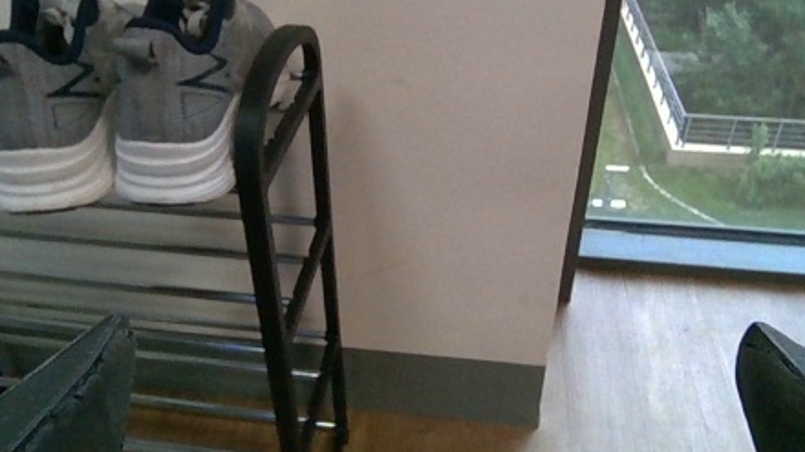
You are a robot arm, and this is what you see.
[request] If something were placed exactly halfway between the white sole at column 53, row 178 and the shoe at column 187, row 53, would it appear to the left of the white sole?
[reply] No
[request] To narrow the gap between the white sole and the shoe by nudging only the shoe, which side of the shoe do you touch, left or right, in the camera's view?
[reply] Right
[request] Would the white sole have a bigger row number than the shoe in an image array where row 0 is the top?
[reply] Yes
